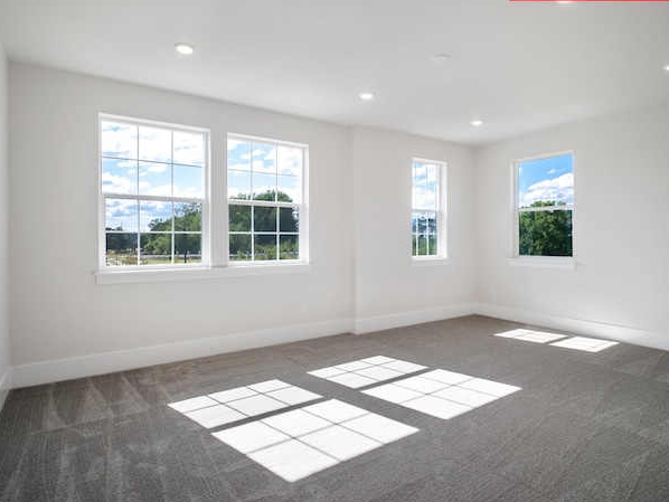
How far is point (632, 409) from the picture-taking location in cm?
315

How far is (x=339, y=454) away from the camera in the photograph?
246cm

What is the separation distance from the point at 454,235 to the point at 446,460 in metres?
4.72

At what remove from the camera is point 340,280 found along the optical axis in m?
5.54

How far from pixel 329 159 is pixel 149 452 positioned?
156 inches

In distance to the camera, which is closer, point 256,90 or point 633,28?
point 633,28

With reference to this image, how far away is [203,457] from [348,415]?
41.7 inches

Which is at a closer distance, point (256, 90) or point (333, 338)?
point (256, 90)

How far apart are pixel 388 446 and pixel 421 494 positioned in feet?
1.59

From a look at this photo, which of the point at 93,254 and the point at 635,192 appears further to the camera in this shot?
the point at 635,192

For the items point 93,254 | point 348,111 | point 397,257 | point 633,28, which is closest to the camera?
point 633,28

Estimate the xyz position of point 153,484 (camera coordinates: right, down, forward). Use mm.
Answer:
(-941, 1217, 2143)

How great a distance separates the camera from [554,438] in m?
2.69

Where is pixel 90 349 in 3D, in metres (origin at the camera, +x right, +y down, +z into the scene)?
(-2.27, 0.91, 3.80)

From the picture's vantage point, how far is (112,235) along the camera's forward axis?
13.2 feet

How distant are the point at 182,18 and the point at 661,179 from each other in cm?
521

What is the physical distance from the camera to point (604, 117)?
521cm

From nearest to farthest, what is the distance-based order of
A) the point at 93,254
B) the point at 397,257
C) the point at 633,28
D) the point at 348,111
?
the point at 633,28 < the point at 93,254 < the point at 348,111 < the point at 397,257

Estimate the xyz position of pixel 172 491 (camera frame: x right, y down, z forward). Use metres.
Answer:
(-0.82, 1.22, 2.09)

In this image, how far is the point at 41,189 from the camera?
3595 mm

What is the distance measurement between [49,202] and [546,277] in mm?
6057

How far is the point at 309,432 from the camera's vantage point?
2748mm

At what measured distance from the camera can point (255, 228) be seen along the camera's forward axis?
4903 mm
